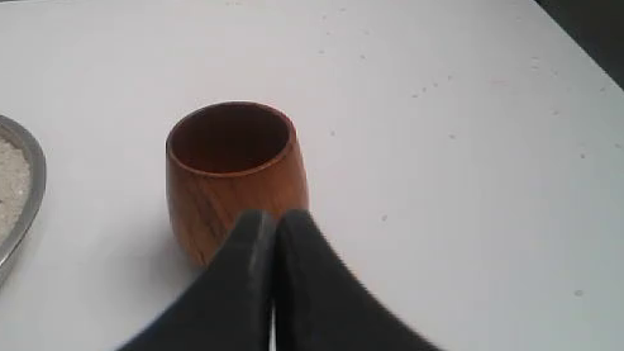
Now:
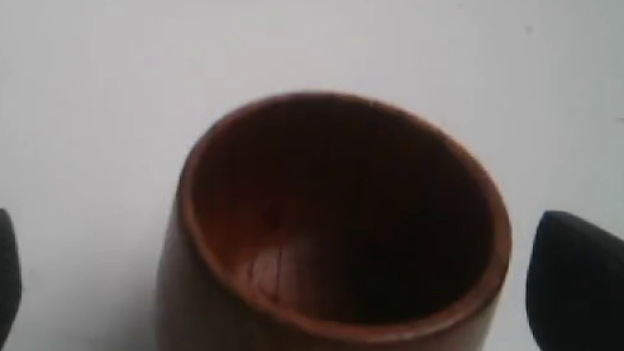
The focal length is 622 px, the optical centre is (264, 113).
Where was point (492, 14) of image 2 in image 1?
[329, 47]
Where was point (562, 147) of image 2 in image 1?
[369, 110]
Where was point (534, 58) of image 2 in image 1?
[354, 67]
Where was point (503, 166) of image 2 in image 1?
[335, 127]
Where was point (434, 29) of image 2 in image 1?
[293, 64]
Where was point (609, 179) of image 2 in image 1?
[394, 120]
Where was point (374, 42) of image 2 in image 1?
[257, 80]
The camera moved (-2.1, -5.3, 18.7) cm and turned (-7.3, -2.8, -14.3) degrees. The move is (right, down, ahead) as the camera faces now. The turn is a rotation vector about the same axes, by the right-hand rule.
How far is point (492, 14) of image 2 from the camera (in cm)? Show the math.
Same point in image 1: (329, 47)
Lens distortion: small
Corrected for the turn = (329, 47) rotated by (7.3, 2.8, 14.3) degrees = (386, -12)
Parallax in x = 386 - 492 = -106 px
Pixels from centre = 386 - 264 = 122 px
Depth = (focal length * move right - pixels from centre * move ahead) / parallax = (622 * (-2.1) - 122 * 18.7) / (-106) = (-1306.2 - 2281.4) / (-106) = -3587.6 / (-106) = 33.8 cm
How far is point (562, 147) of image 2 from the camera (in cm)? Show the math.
Same point in image 1: (369, 110)
Lens distortion: small
Corrected for the turn = (369, 110) rotated by (7.3, 2.8, 14.3) degrees = (408, 61)
Parallax in x = 408 - 562 = -154 px
Pixels from centre = 408 - 264 = 144 px
Depth = (focal length * move right - pixels from centre * move ahead) / parallax = (622 * (-2.1) - 144 * 18.7) / (-154) = (-1306.2 - 2692.8) / (-154) = -3999 / (-154) = 26.0 cm
